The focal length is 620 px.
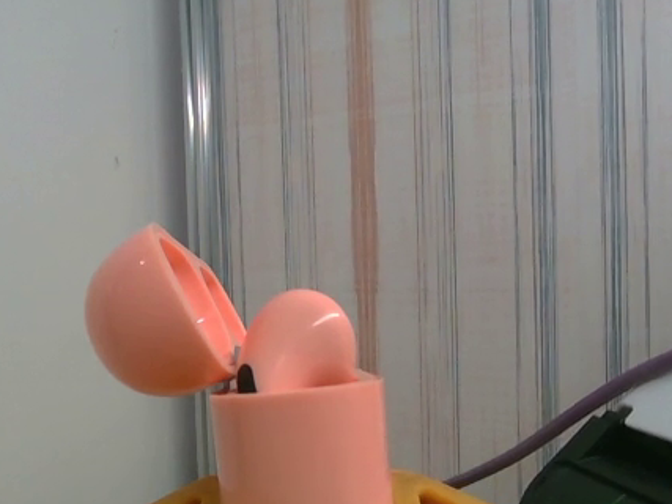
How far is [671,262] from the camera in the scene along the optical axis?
2.217 feet

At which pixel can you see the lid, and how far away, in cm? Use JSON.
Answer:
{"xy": [161, 311], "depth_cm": 7.2}

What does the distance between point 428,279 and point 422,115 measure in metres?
0.207

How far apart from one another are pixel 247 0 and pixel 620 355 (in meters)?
0.685

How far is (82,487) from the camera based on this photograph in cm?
77.2

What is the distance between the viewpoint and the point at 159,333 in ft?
0.238

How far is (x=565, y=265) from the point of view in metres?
0.721

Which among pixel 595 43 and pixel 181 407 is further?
pixel 181 407

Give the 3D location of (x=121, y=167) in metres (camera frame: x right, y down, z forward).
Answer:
(-0.300, -0.118, 0.849)

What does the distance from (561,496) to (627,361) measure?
51.3 cm

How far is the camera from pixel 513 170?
0.745m

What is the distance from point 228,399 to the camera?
7.1 centimetres

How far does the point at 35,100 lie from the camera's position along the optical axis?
2.368 ft

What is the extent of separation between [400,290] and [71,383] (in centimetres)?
44.0

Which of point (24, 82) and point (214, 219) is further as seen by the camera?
point (214, 219)

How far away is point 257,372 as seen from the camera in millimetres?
73

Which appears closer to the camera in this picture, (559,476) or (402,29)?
(559,476)

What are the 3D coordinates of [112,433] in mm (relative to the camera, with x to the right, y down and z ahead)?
(-309, 251, 820)
